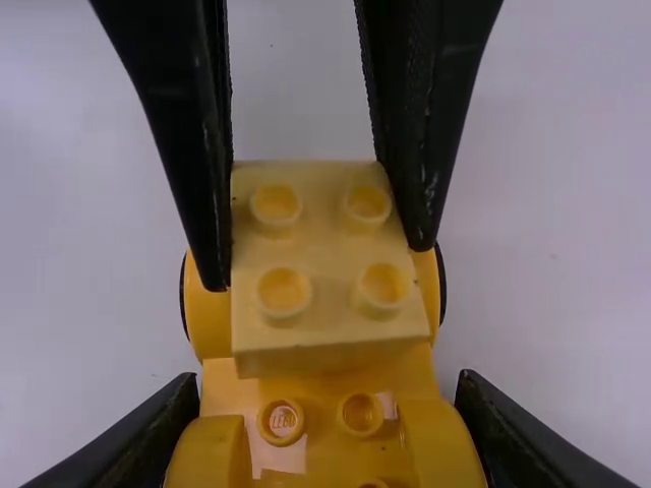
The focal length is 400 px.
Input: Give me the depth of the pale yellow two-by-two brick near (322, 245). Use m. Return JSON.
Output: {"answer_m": 0.075}
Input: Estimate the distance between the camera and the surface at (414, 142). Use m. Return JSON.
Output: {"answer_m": 0.067}
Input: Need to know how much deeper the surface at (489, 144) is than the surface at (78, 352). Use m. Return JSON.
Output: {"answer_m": 0.032}
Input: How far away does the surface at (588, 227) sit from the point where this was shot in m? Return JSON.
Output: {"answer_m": 0.125}
